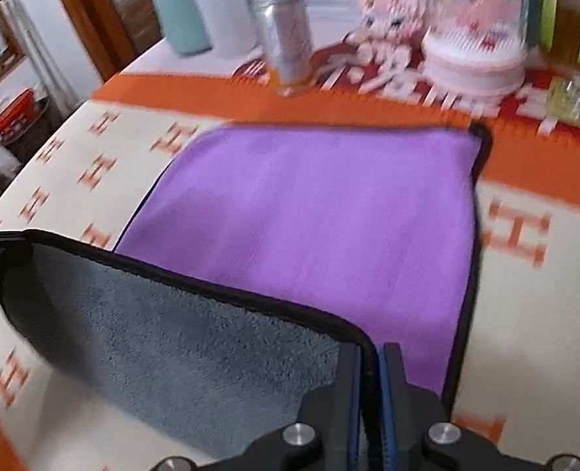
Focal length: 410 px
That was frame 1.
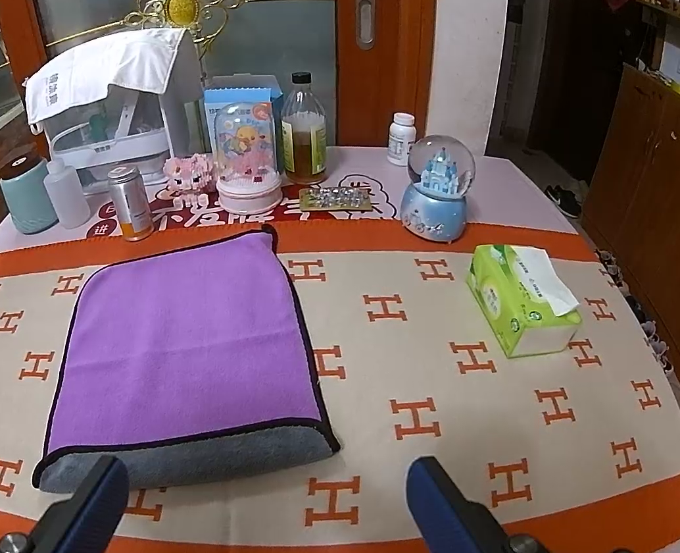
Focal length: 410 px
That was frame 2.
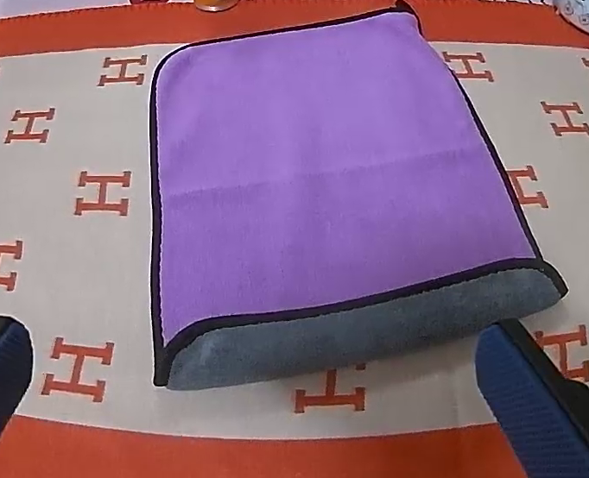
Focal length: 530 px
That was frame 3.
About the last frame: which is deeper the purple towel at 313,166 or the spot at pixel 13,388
purple towel at 313,166

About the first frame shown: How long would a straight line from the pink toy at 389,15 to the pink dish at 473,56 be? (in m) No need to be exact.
0.11

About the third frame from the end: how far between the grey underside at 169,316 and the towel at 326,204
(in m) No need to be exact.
0.16

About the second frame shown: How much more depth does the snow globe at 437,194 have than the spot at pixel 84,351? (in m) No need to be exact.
0.16

